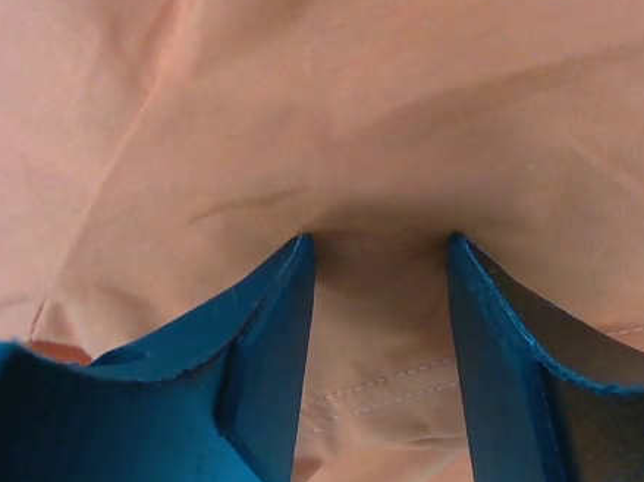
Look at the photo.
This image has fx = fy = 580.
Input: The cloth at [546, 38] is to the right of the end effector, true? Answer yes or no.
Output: Yes
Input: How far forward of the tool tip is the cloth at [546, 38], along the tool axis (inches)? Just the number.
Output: 1.1
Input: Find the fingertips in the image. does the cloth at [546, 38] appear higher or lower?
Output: Higher
